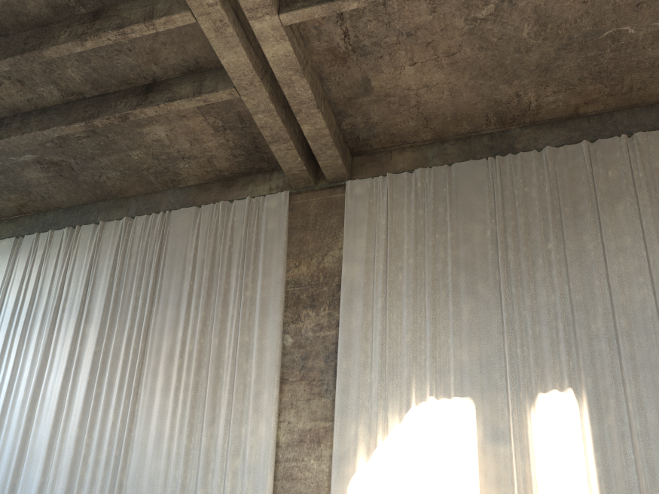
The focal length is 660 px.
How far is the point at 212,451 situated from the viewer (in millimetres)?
10138

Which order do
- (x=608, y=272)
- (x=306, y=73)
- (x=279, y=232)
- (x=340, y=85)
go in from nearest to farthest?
(x=608, y=272), (x=306, y=73), (x=340, y=85), (x=279, y=232)

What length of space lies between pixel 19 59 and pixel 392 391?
741 centimetres

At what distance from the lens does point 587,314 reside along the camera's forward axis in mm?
9469

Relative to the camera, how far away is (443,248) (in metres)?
10.8

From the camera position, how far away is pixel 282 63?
10185mm

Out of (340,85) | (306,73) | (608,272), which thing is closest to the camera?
(608,272)

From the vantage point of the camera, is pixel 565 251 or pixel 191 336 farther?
pixel 191 336

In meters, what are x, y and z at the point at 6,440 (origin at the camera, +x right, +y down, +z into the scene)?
(-5.76, 3.42, 11.46)

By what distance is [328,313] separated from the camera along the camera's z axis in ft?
36.1

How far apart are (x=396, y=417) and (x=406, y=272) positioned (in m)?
2.43

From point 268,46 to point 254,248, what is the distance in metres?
3.55

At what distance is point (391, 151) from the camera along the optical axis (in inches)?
490

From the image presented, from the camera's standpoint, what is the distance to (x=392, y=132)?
12086 millimetres

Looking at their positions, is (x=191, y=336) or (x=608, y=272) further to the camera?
(x=191, y=336)

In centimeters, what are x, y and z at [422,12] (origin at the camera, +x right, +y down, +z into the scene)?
(133, -331, 1002)

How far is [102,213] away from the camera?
14.0 meters

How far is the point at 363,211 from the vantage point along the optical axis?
11681 mm

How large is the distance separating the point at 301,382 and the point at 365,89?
4.88m

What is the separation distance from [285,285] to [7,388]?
557cm

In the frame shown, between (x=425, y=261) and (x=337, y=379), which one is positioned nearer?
(x=337, y=379)

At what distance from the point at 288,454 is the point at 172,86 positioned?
6151 mm

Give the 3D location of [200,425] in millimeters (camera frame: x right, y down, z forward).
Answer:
(-2093, 2885, 10456)
